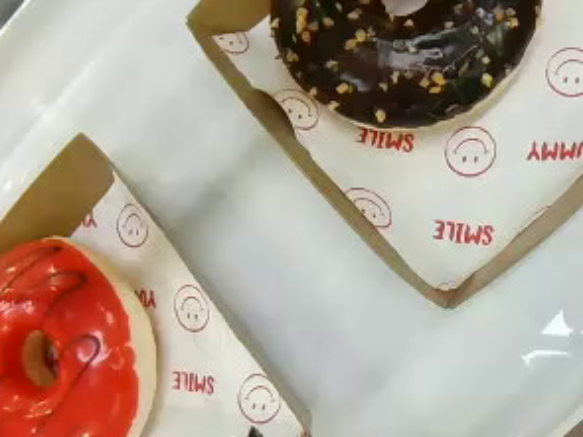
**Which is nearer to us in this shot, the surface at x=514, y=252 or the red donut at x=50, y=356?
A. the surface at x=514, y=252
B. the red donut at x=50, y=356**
A.

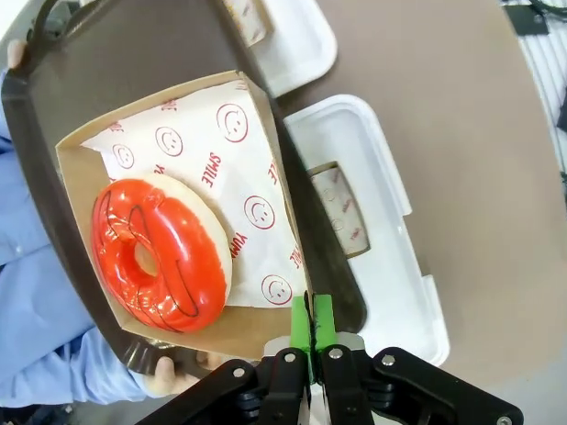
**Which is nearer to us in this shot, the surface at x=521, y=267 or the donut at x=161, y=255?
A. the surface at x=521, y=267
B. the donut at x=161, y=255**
B.

